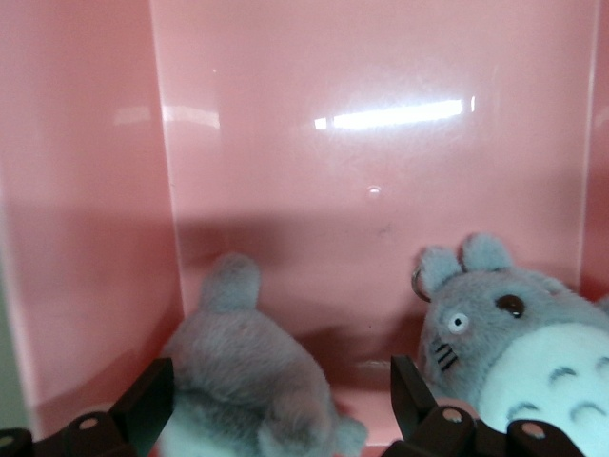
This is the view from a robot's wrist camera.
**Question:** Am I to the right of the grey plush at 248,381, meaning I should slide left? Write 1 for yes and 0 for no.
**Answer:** 1

